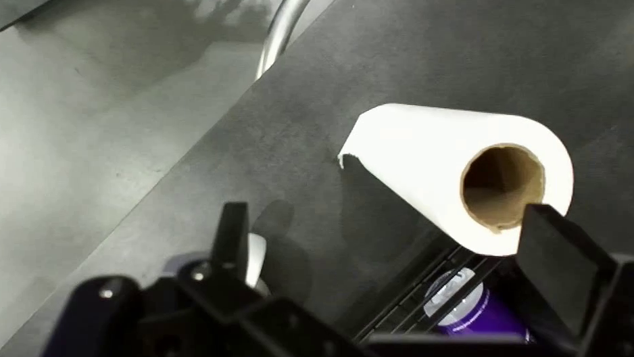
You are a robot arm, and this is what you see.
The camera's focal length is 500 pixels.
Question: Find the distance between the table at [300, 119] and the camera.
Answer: 42.7 centimeters

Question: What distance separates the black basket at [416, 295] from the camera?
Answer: 41.3 centimeters

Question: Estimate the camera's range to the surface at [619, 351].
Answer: 8.7 centimeters

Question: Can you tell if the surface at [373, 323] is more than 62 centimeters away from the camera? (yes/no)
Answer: no

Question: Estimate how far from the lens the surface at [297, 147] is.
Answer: 43.2 centimeters

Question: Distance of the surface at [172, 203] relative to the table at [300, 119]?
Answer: 13.4 centimeters

